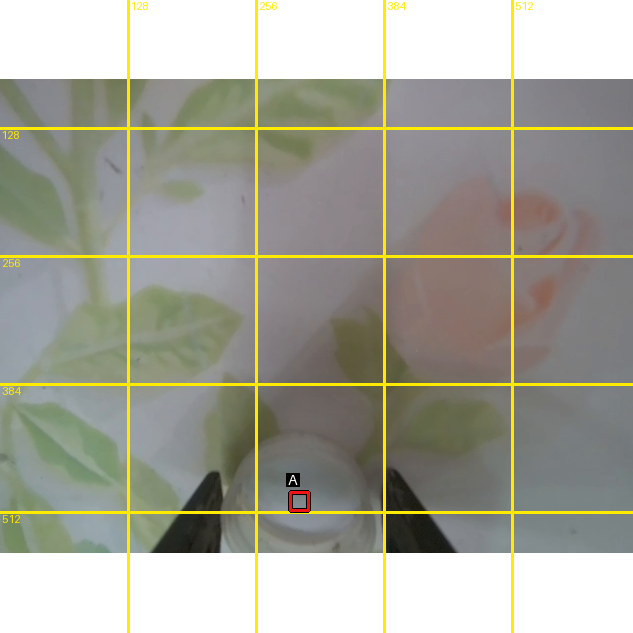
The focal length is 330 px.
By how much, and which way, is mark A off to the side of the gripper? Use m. The side offset from the fingertips to mark A works out to 0.001 m left.
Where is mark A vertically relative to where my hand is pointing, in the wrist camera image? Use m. Seen from the wrist camera, mark A sits off the gripper axis vertically, at 0.006 m down.
